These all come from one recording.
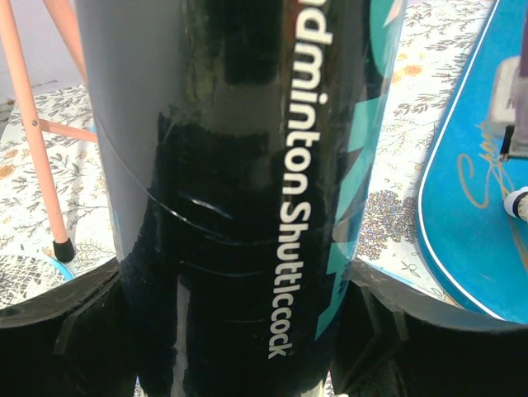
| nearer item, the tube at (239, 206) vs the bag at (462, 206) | the tube |
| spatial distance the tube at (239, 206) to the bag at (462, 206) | 350 millimeters |
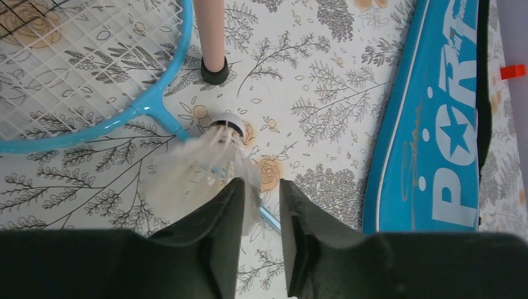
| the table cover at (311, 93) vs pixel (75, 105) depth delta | 105 millimeters |
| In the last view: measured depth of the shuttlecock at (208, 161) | 166 millimeters |
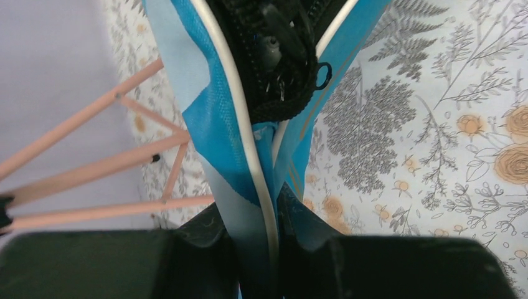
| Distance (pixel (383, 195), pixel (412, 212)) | 36 millimeters |
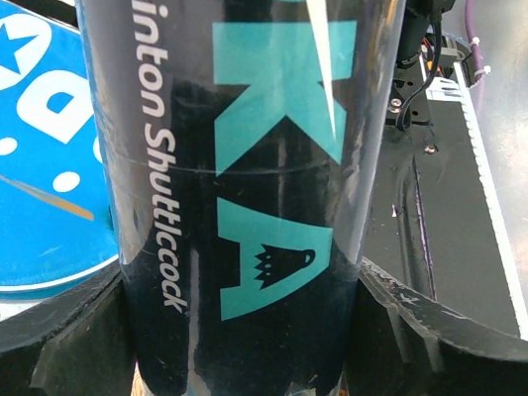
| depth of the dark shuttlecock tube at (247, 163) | 72 millimeters |
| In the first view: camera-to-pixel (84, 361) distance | 81 millimeters |
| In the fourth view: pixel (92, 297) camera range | 97 millimeters |
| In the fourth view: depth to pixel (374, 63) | 74 millimeters |
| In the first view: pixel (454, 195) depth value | 365 millimeters |
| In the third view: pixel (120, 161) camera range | 360 millimeters |
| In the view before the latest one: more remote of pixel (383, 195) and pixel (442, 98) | pixel (383, 195) |
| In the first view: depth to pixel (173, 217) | 69 millimeters |
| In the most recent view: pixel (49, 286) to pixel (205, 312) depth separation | 192 millimeters |
